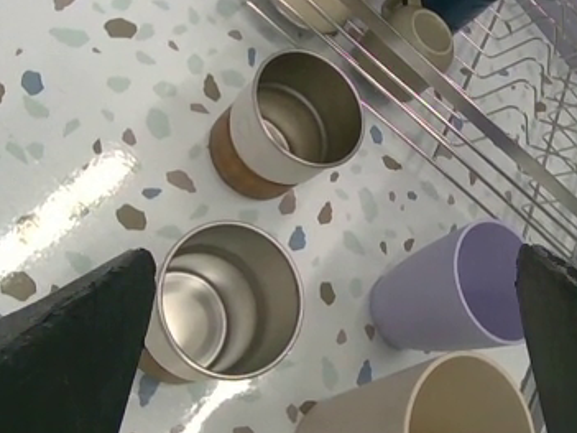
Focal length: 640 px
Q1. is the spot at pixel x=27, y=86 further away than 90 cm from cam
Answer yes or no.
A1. No.

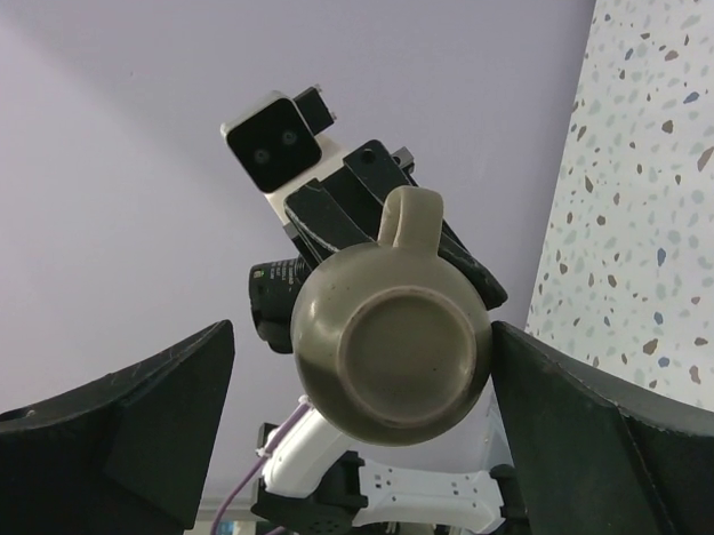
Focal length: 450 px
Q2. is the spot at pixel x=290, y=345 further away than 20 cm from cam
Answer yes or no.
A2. Yes.

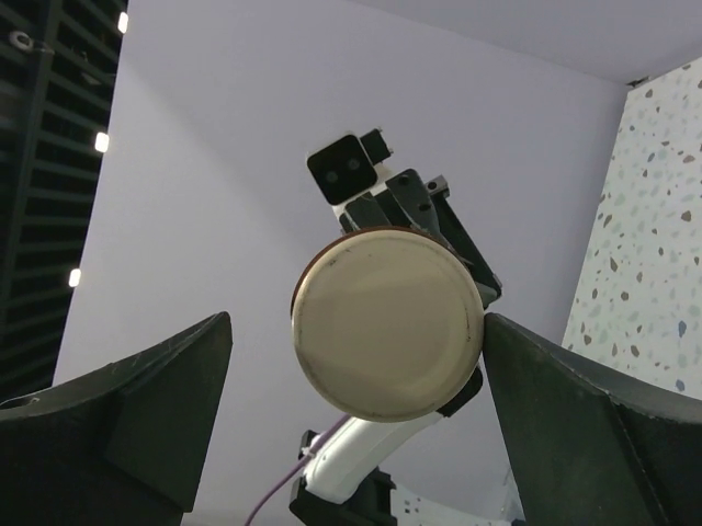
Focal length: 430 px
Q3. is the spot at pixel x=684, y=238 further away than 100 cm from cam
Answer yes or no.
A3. No.

